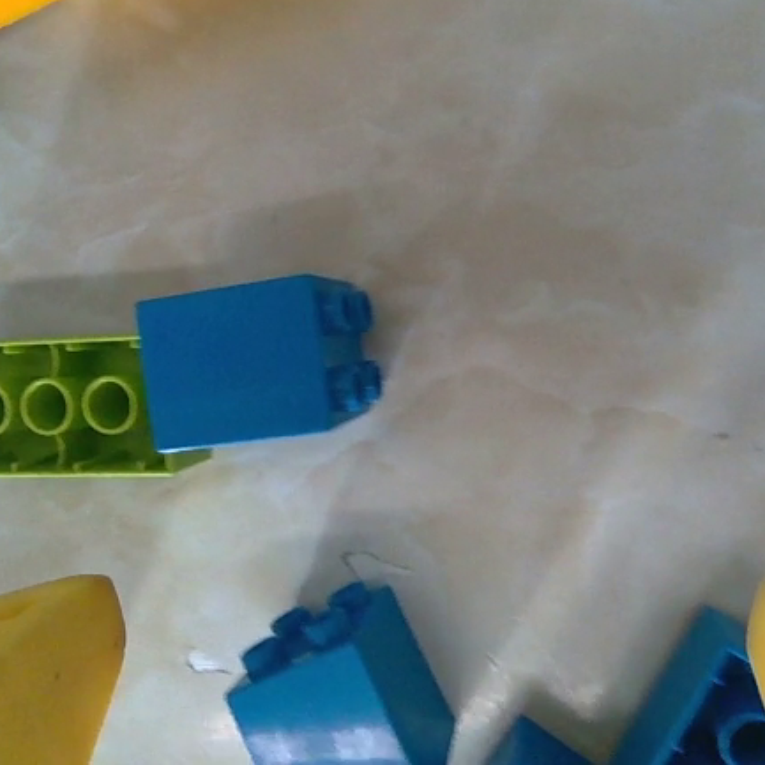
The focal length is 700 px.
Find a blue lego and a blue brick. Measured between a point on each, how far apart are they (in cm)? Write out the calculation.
Blue lego: at (258, 359), depth: about 13.8 cm
Blue brick: at (702, 716), depth: about 14.1 cm
Difference across the image: about 11.6 cm
Depth difference = 14.1 - 13.8 = 0.3 cm
Distance = sqrt(difference across the image^2 + depth difference^2) = sqrt(11.6^2 + 0.3^2) = 11.6 cm
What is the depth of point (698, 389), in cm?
15.6
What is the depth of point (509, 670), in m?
0.165
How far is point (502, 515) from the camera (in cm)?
16.4
